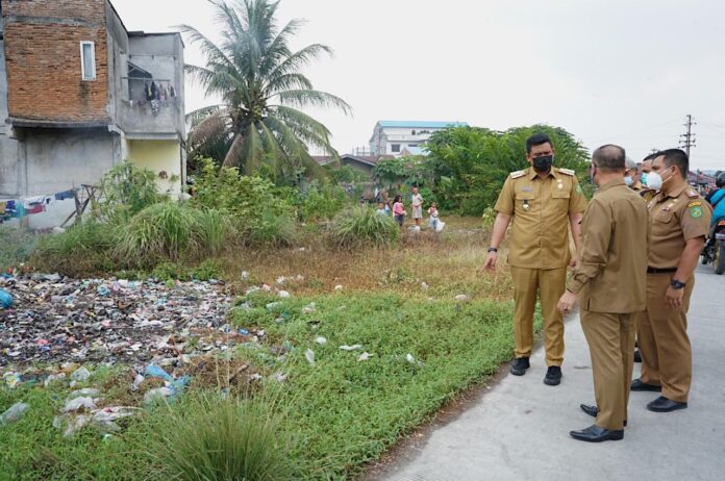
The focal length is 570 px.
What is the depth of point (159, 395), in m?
3.703
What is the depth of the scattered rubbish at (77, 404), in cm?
378.5
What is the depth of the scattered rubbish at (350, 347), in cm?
503.1
